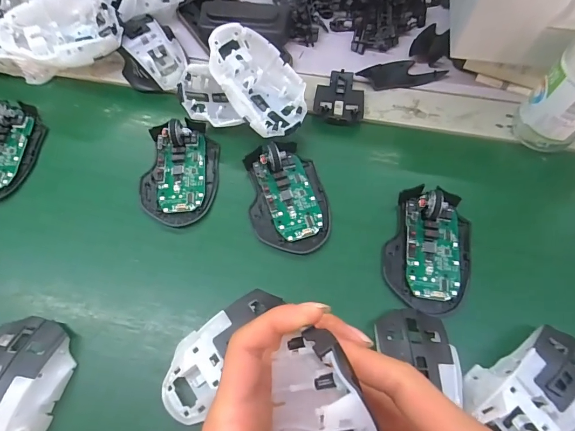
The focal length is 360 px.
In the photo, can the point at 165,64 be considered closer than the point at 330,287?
No

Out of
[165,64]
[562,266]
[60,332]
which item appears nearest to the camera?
[60,332]

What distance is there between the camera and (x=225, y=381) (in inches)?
7.04

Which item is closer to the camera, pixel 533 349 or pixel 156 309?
pixel 533 349

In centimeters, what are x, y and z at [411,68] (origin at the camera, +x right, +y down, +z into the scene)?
(14.2, -16.8, 41.5)

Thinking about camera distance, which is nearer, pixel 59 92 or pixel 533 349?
pixel 533 349

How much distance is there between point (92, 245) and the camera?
0.342 metres

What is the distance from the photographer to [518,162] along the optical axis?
1.319 feet

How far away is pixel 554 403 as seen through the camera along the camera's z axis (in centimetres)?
25.0

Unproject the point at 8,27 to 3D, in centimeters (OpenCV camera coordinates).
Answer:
(-28.2, -19.0, 36.8)

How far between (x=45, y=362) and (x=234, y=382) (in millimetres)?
194

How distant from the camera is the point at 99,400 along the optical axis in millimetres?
288

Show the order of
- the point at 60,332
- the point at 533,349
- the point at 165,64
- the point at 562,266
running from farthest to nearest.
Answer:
the point at 165,64 > the point at 562,266 > the point at 60,332 > the point at 533,349

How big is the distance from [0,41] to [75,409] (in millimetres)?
358

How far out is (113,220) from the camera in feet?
1.151

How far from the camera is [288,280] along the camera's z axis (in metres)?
0.324

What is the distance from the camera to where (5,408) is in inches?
10.25

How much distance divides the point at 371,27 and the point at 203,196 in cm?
28.1

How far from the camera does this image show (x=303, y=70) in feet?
1.381

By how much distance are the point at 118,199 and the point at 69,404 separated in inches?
7.09

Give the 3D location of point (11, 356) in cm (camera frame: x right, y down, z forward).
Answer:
(-21.0, 10.8, 27.7)

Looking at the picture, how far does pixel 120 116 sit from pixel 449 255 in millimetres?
394

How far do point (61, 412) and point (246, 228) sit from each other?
0.208 metres
